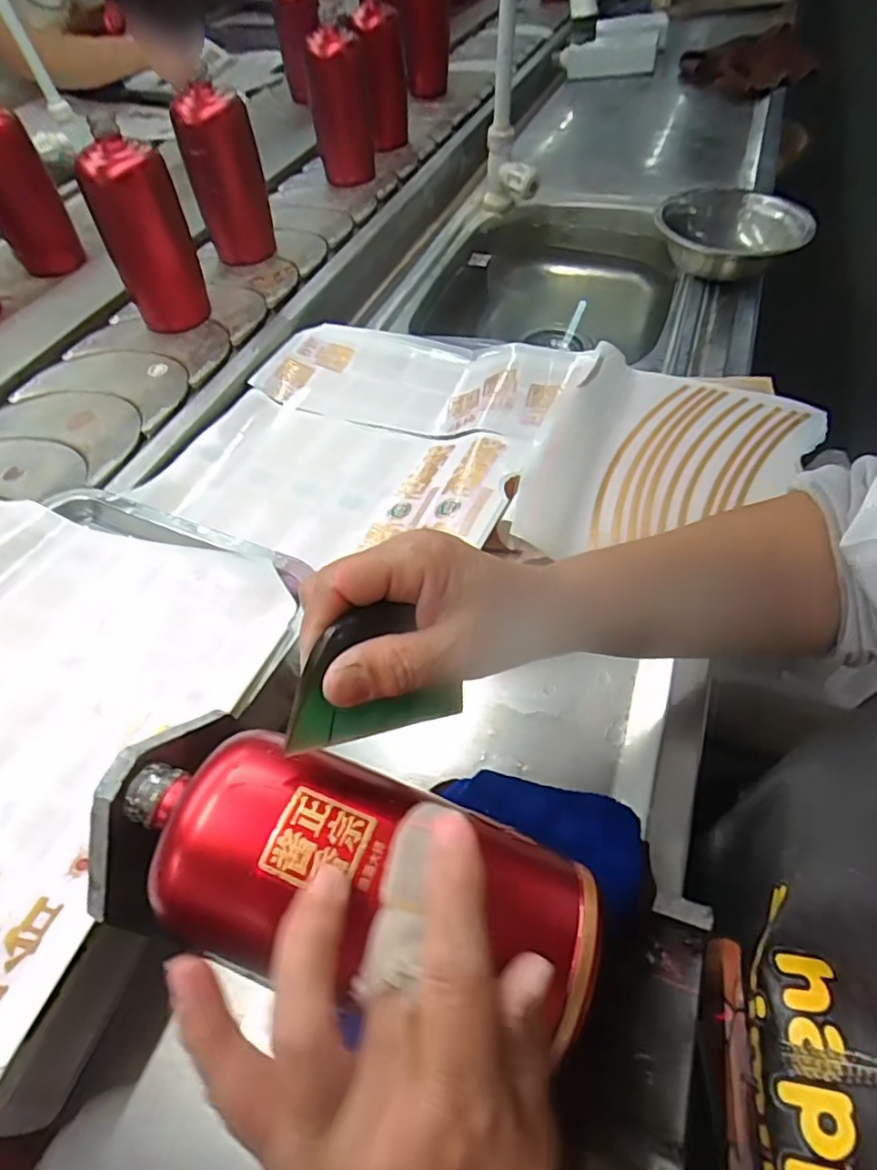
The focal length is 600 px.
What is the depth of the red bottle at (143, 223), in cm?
63.7
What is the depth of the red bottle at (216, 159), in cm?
74.3
